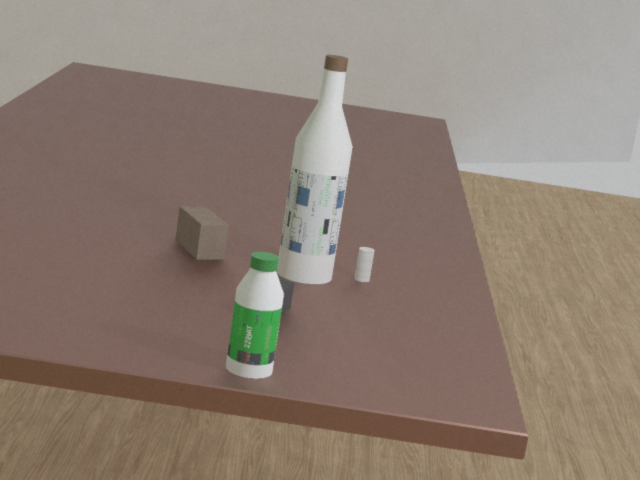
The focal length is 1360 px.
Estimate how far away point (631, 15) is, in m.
6.814
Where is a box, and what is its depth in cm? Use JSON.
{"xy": [201, 233], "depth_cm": 184.7}
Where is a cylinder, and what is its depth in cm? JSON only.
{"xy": [364, 264], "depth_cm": 186.5}
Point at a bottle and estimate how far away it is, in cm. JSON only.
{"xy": [256, 319], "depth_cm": 145.1}
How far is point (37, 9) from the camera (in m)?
4.966
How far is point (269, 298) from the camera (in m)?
1.448
